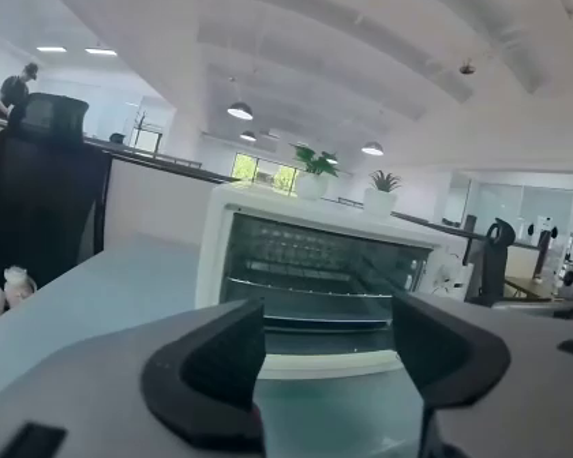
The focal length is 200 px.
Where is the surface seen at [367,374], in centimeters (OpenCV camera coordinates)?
(11.9, 24.1, 29.2)

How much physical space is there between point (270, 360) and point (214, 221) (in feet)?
0.726

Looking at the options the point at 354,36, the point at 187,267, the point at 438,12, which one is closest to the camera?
the point at 187,267

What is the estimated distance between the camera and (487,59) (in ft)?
4.592

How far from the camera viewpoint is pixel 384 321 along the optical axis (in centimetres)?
34.9

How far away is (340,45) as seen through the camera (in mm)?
2494

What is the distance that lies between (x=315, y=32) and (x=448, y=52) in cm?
212.1

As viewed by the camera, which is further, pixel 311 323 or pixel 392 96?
pixel 392 96

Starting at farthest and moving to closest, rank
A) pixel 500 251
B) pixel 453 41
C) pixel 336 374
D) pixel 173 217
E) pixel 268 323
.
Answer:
1. pixel 453 41
2. pixel 500 251
3. pixel 173 217
4. pixel 268 323
5. pixel 336 374

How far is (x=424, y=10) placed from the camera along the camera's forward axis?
1.272 m

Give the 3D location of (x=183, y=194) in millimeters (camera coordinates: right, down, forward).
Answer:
(-348, -107, 673)

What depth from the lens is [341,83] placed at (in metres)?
3.325

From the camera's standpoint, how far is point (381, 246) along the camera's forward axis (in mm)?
446

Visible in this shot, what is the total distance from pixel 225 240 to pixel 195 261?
42.1cm

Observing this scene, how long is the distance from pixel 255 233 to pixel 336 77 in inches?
161.63

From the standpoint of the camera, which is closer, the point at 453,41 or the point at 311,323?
the point at 311,323

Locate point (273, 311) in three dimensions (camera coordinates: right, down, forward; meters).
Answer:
(-0.022, 0.128, 0.322)

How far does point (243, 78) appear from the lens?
3751mm

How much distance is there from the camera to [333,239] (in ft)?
1.731

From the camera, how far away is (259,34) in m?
2.636

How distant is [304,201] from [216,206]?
0.417 feet

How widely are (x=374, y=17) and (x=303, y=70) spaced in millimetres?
1721

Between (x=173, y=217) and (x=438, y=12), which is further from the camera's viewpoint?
(x=438, y=12)
